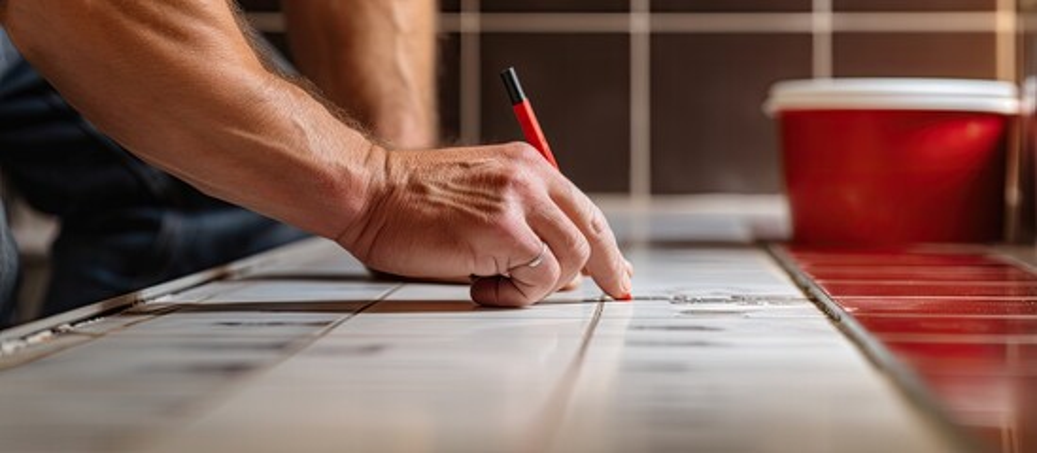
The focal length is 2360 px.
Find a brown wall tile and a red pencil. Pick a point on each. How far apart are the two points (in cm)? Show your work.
Brown wall tile: at (915, 55), depth ≈ 249.1 cm
Red pencil: at (526, 116), depth ≈ 145.0 cm
Offset in the image plane ≈ 42.9 cm
Depth offset = 249.1 − 145.0 = 104.1 cm
Total distance = √(offset in the image plane² + depth offset²) = √(42.9² + 104.1²) = 112.6 cm
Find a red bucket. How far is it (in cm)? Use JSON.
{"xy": [894, 159], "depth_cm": 180.0}
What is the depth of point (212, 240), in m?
2.011
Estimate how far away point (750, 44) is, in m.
2.526
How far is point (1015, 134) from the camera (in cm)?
187.0
